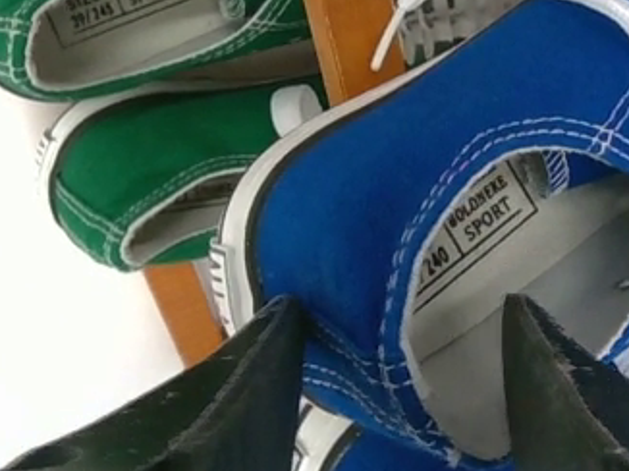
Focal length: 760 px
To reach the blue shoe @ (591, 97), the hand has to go right.
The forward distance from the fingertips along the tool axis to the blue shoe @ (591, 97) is 0.024 meters.
